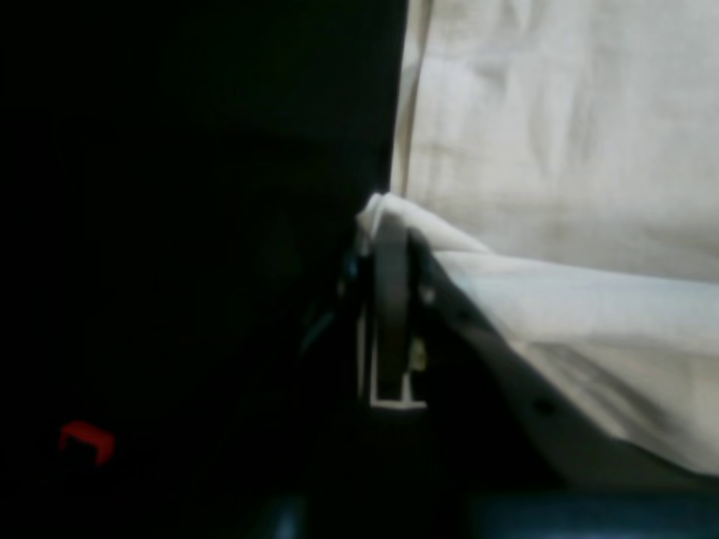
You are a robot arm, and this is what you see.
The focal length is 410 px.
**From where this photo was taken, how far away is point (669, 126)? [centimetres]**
Roughly 14.0 centimetres from the viewpoint.

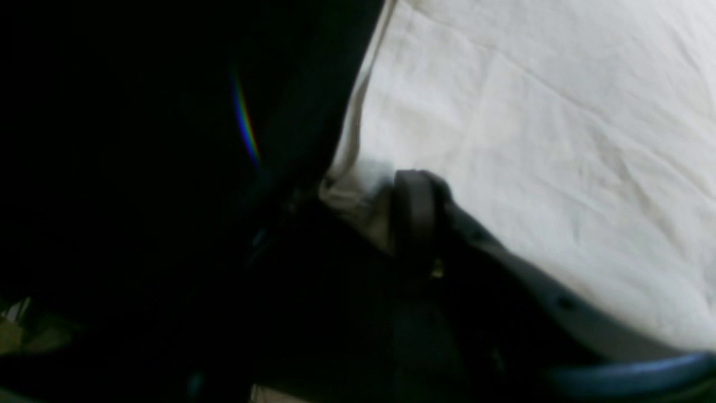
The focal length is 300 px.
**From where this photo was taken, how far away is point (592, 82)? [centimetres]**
Roughly 15.7 centimetres from the viewpoint.

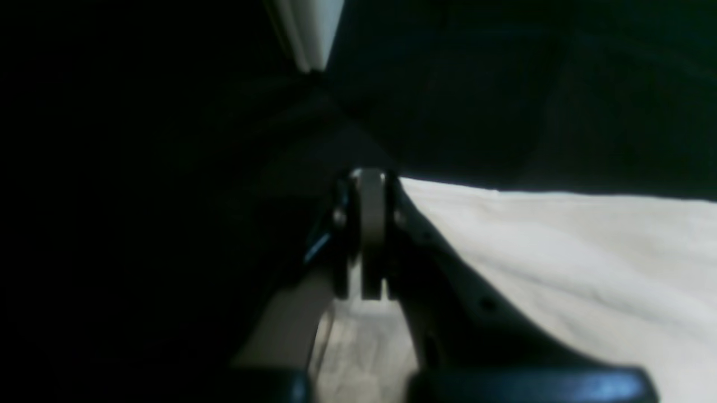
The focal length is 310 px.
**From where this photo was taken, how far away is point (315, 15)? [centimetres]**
Roughly 17.5 centimetres from the viewpoint.

